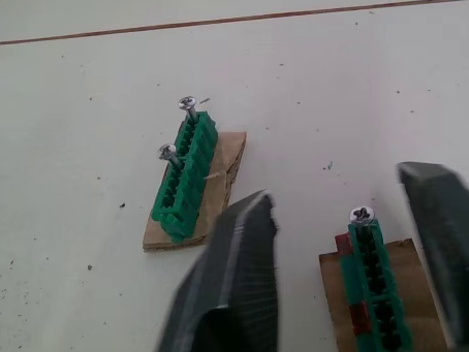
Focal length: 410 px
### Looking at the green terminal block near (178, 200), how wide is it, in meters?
0.013 m

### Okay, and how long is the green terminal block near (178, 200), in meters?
0.045 m

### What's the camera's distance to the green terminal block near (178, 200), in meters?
0.125 m

